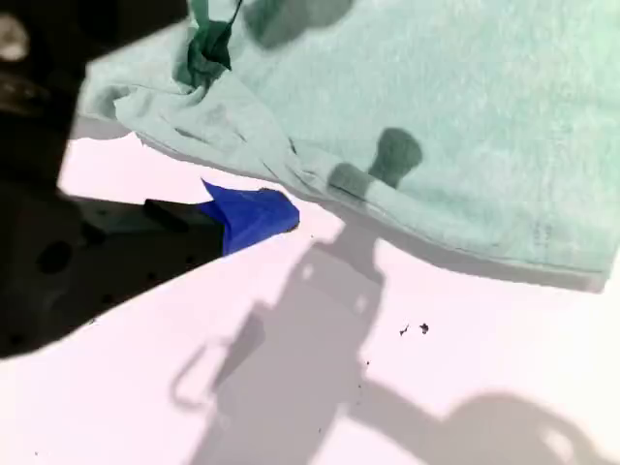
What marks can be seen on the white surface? There are a few small dark specks scattered on it.
Taking depth into account, what's the distance between pixel (571, 130) and pixel (299, 94)? In centimeters, please. Roughly is fine. Number only. 10
From where this photo was taken, how far away is the spot at (455, 108)? In centimeters, please. Roughly is fine. Number only. 15
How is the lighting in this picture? Very bright and overexposed, with distinct shadows
dist the spot at (455, 108) to pixel (517, 31)? In centimeters, please. Roughly is fine. Number only. 3
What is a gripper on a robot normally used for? It is normally used for grasping and moving objects.
